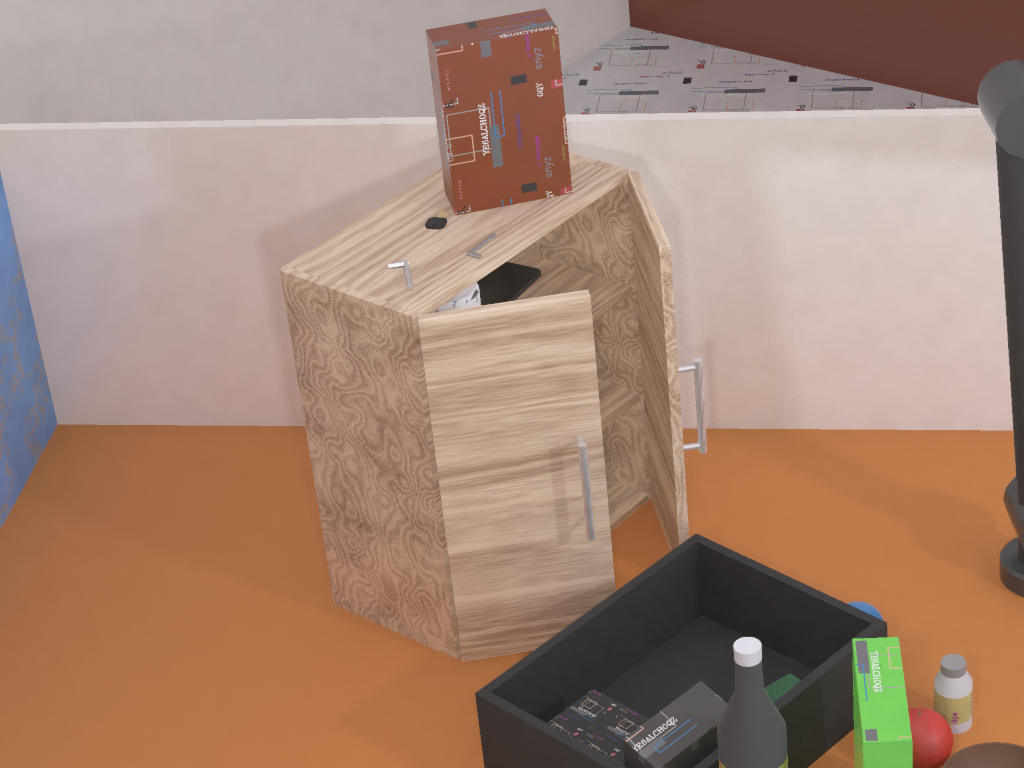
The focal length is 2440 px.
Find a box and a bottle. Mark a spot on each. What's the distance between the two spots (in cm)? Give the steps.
Box: pixel (500, 111), depth ≈ 299.7 cm
Bottle: pixel (954, 693), depth ≈ 288.6 cm
Offset in the image plane ≈ 88.2 cm
Depth offset = 299.7 − 288.6 = 11.1 cm
Distance = √(offset in the image plane² + depth offset²) = √(88.2² + 11.1²) = 88.9 cm
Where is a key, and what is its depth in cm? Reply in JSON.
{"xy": [436, 221], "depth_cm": 304.2}
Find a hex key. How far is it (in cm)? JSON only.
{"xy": [406, 272], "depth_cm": 293.3}
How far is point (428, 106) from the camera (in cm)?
601.0
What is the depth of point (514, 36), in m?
2.95
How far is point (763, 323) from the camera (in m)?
3.42
